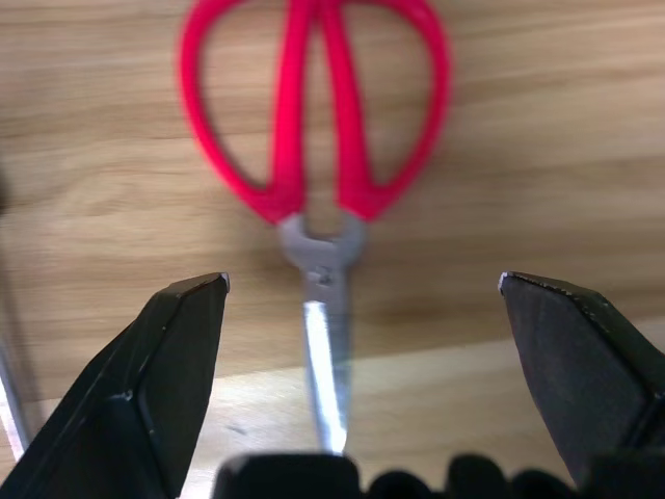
(1) how far apart the surface at (43, 413) and the surface at (430, 27)
I need it in millimeters. No need to be exact.
Solution: That's roughly 186 mm.
(2) What's the camera depth reading for the surface at (430, 27) in millimeters? No need to be exact.
Solution: Its depth is about 137 mm.
(3) Less than 88 mm from the camera: is that where the surface at (627, 439) is? Yes or no?
Solution: yes
(4) If I'm looking through this camera, how far away is the surface at (110, 37) in millimeters? No need to be exact.
Solution: It's roughly 140 mm from the lens.
(5) Estimate the distance from the camera to the surface at (43, 413). I need it in millimeters. No need to be exact.
Solution: Roughly 138 mm.
(6) How far into the scene is the surface at (445, 81), counting from the camera in millimeters? No need to be exact.
Solution: 138 mm.
(7) If I'm looking through this camera, how far away is the surface at (193, 53) in millimeters? No need to be exact.
Solution: That's 136 mm.
(8) Length of the straight line joining the surface at (110, 37) and the surface at (445, 81) in millimeters? No need to be exact.
Solution: About 116 mm, straight-line.
